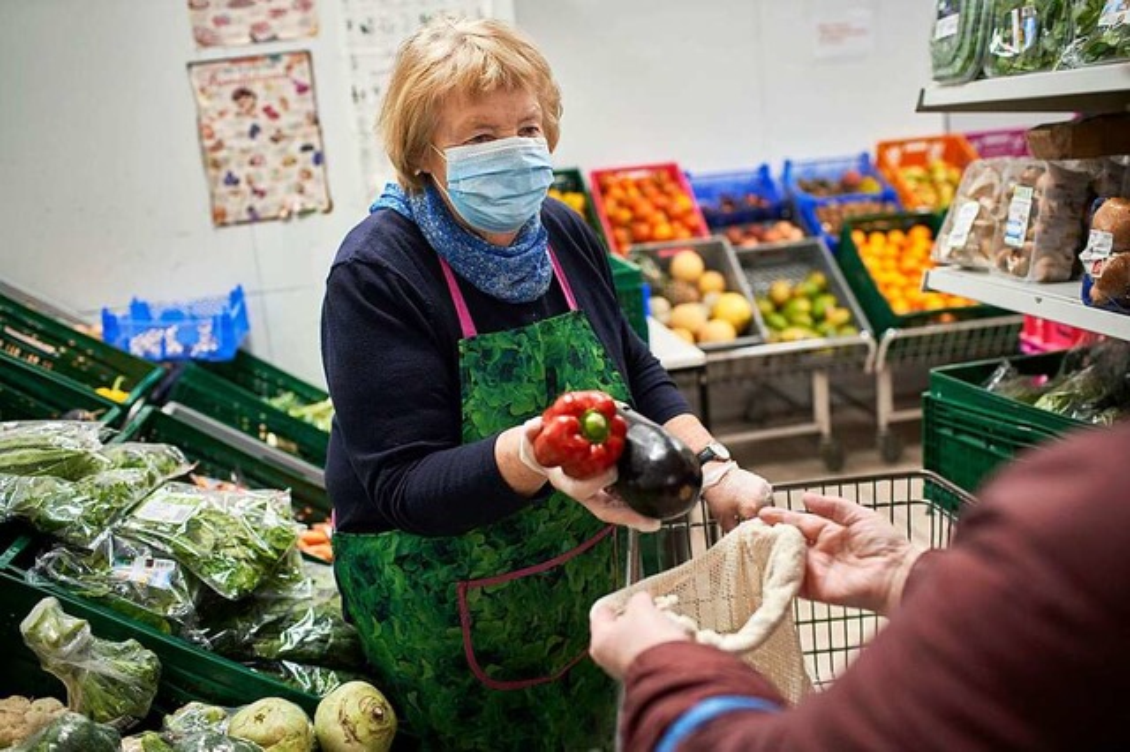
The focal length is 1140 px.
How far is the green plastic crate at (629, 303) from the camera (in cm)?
332.8
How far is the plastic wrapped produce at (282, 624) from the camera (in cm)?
231.8
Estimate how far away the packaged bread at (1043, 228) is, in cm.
251.0
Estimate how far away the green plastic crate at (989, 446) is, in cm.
259.2
